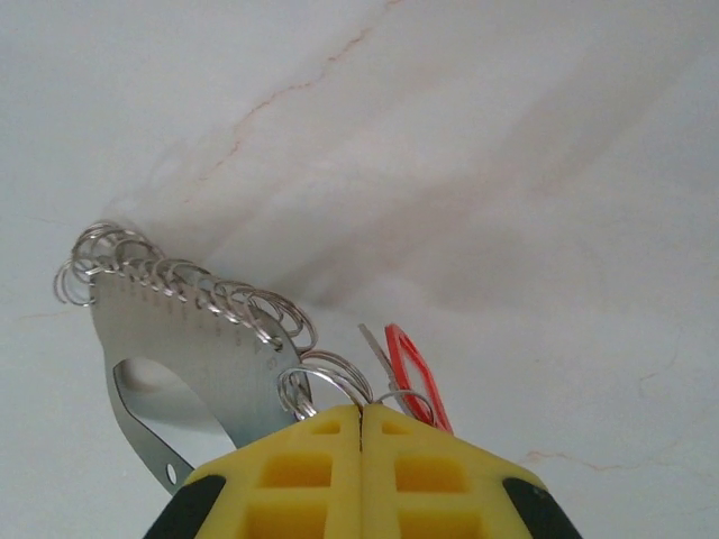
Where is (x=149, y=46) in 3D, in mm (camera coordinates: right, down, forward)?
(-90, -97, 190)

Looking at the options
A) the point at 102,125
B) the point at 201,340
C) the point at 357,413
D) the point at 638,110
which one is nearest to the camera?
the point at 357,413

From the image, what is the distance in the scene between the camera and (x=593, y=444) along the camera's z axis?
0.152 meters

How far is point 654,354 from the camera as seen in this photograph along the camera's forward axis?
14.6 cm

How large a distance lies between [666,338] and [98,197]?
23.5 centimetres

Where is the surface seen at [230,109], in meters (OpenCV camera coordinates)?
(-0.052, -0.066, 0.181)

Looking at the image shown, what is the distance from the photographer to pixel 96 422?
20.7cm

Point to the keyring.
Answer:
[202, 348]

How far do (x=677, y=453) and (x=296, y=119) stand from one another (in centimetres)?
18.1

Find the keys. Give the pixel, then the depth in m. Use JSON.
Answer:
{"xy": [407, 359], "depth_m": 0.165}

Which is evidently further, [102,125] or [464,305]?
[102,125]

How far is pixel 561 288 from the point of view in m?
0.152

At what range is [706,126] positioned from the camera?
140mm

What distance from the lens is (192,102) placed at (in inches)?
7.31

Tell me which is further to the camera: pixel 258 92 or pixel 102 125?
pixel 102 125

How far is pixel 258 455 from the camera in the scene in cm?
7.0

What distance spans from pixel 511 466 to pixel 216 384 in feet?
0.443

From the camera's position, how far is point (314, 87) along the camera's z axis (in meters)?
0.172

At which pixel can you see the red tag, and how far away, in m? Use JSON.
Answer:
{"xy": [421, 387], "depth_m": 0.165}

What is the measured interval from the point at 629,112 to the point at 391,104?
0.264ft
